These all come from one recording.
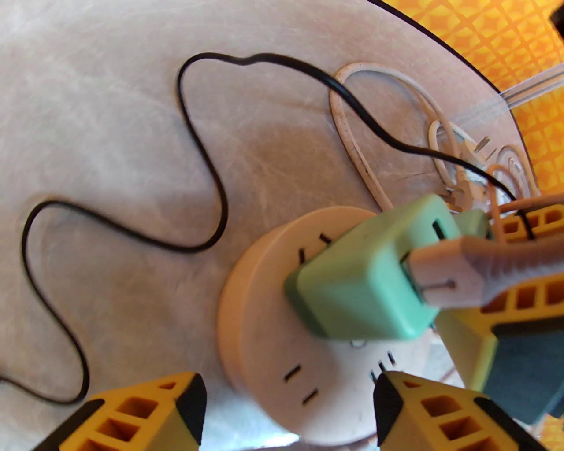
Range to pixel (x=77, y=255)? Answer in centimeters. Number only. 9.4
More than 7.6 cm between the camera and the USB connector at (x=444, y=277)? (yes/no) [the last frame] No.
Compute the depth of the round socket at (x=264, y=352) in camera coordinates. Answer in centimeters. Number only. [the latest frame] 9.2
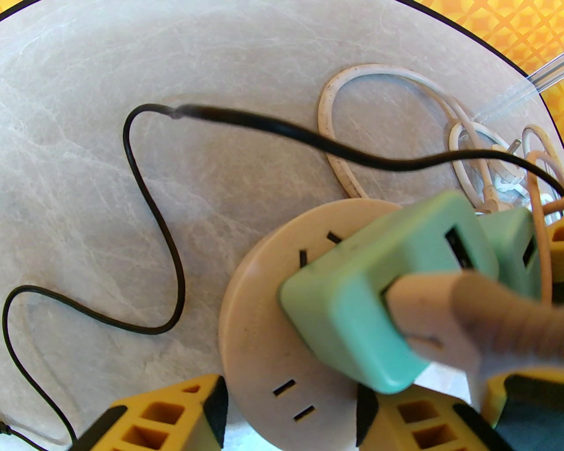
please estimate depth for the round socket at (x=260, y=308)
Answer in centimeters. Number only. 8.5
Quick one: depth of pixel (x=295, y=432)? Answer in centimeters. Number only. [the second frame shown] 8.3
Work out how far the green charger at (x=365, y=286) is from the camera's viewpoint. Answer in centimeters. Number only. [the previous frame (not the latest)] 6.1
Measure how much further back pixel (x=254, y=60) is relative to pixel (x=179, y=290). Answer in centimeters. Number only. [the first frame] 3.9
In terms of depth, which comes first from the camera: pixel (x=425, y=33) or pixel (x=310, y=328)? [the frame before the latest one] pixel (x=310, y=328)
